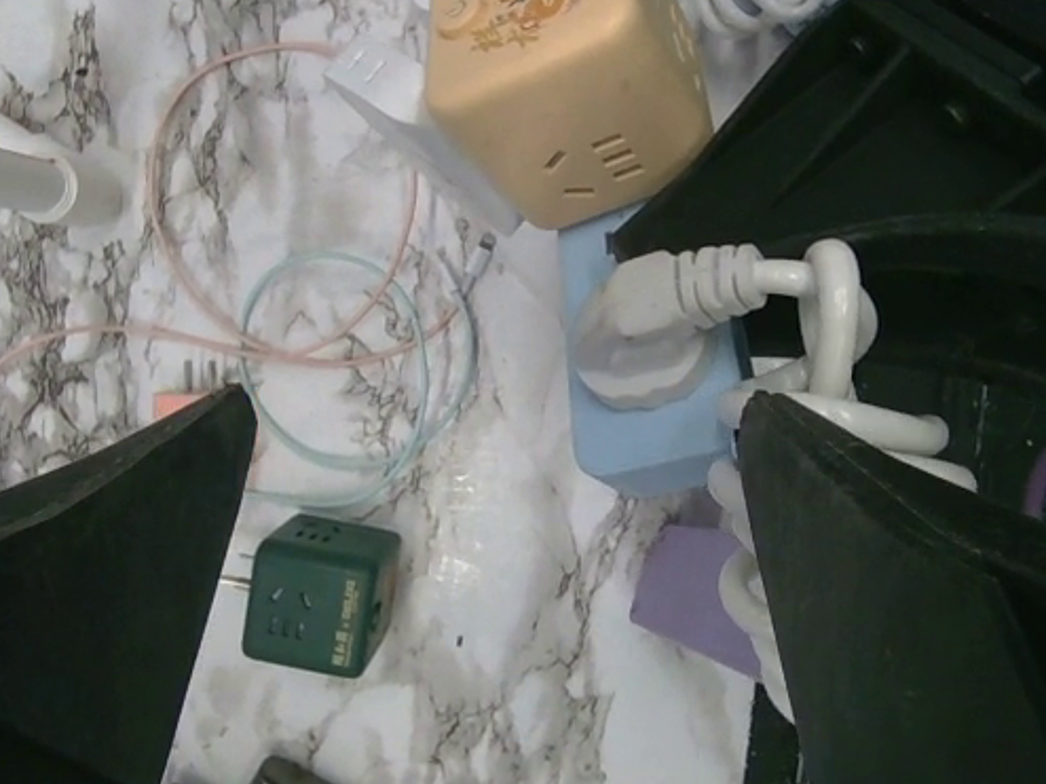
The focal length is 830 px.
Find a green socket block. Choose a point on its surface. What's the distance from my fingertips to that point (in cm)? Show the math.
Where the fingertips would meet: at (500, 416), depth ≈ 14.9 cm
Green socket block: at (322, 592), depth ≈ 37.0 cm
Forward = object depth - fingertip depth = 37.0 - 14.9 = 22.1 cm
Right of the fingertips ≈ -8.9 cm
Down from the fingertips ≈ 10.7 cm
Distance = sqrt(forward^2 + right^2 + down^2) = sqrt(22.1^2 + (-8.9)^2 + 10.7^2) = 26.1 cm
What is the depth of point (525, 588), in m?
0.42
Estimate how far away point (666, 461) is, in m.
0.19
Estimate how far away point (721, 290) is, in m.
0.17
